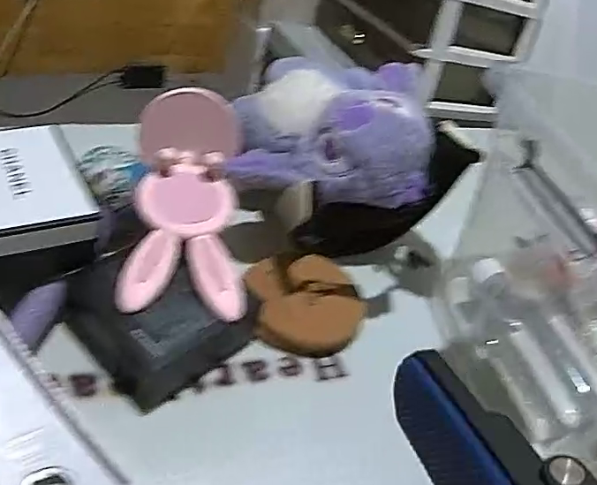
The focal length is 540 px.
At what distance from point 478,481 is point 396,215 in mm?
324

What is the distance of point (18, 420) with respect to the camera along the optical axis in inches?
10.92

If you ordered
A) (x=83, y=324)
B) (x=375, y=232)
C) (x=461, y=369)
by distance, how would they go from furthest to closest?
(x=375, y=232)
(x=461, y=369)
(x=83, y=324)

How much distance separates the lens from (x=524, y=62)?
2.581ft

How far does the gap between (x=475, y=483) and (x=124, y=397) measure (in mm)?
298

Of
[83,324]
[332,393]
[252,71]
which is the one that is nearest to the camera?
[83,324]

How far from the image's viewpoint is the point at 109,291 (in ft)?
1.12

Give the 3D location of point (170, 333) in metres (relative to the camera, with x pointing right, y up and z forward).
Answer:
(-0.079, -0.058, 0.334)

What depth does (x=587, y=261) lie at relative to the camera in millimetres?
302

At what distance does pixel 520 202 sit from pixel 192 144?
0.984 ft

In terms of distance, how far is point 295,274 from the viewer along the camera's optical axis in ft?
1.46

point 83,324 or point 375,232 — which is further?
point 375,232

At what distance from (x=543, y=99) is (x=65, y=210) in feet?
1.24

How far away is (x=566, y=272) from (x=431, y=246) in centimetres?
21.8

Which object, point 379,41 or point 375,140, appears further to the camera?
point 379,41

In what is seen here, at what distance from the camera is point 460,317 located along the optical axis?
458 millimetres

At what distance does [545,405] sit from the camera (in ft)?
1.19

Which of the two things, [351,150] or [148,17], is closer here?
[351,150]

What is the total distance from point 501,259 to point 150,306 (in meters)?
0.27

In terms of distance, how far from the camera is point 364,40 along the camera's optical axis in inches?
32.10

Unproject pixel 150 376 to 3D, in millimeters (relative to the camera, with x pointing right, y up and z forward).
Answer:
(-87, -83, 316)

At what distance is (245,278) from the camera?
42.8cm

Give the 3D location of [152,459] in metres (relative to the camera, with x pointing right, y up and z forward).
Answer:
(-0.085, -0.137, 0.311)
